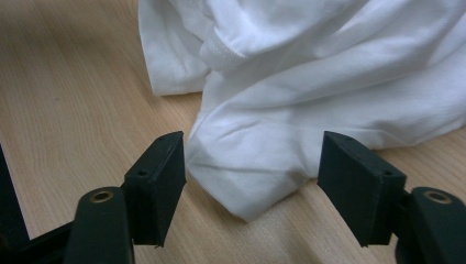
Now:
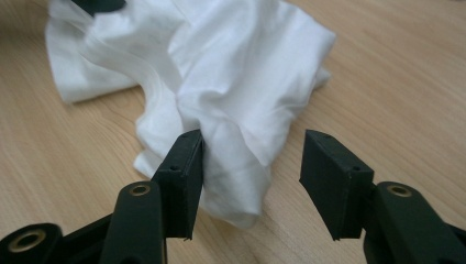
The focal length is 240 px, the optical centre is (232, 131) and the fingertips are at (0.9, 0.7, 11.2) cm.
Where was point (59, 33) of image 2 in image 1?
[155, 15]
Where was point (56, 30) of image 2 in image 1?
[152, 11]
